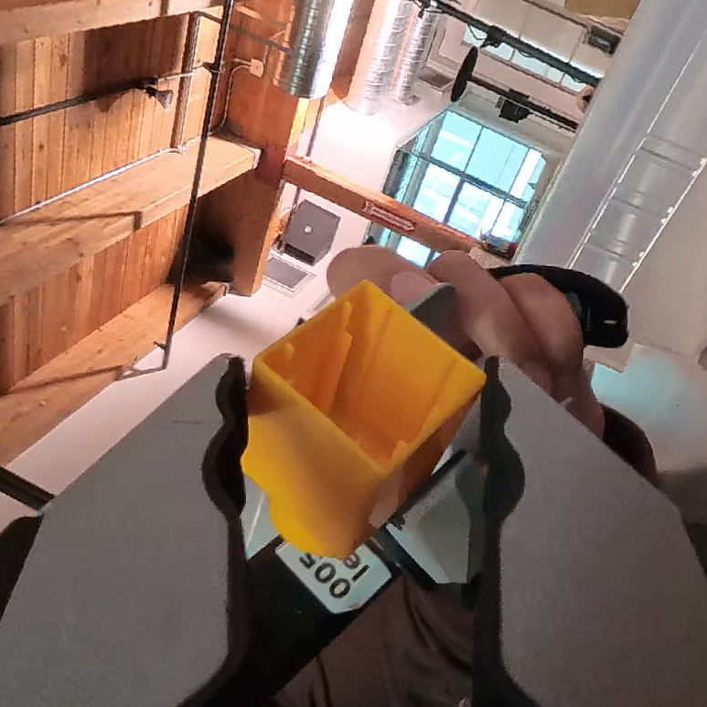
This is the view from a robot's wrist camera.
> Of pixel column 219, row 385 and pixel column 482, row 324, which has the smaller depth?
pixel column 219, row 385
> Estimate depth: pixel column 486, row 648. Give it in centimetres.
7.2
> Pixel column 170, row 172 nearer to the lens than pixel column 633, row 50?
no
